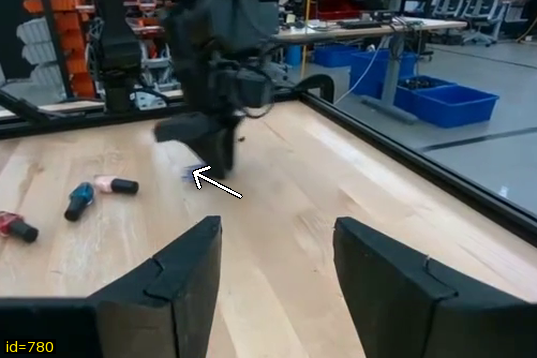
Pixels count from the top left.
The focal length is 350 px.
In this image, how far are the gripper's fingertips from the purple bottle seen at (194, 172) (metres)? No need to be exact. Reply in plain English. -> The distance from the fingertips to the purple bottle seen at (194, 172) is 0.36 m.
